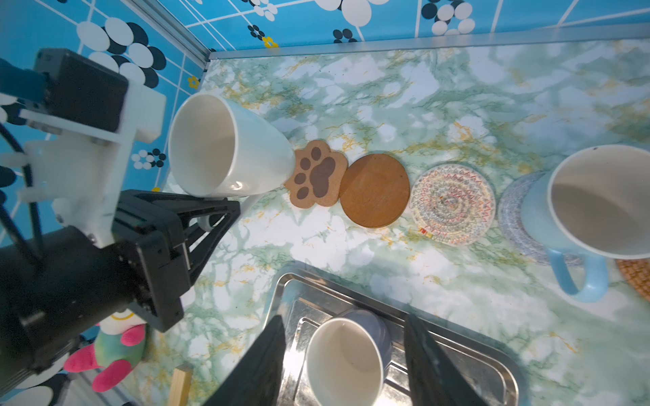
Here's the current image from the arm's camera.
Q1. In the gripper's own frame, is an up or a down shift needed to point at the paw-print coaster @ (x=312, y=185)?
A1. down

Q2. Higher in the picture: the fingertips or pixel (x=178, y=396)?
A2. the fingertips

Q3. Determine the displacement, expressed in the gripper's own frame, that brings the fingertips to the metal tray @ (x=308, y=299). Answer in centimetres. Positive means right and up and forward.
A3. -4.7, -20.1, 18.7

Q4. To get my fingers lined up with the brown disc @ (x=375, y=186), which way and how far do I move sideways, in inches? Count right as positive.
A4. 2.3

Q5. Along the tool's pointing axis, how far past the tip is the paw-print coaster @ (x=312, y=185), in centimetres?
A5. 29.9

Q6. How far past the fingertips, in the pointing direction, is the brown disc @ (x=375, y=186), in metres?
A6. 0.258

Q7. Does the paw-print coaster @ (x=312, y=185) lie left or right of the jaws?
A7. left

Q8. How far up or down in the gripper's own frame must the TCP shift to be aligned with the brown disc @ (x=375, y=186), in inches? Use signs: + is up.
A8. -2.1

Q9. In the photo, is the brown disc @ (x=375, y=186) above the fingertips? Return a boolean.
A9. true

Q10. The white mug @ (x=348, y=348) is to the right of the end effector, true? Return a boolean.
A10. true

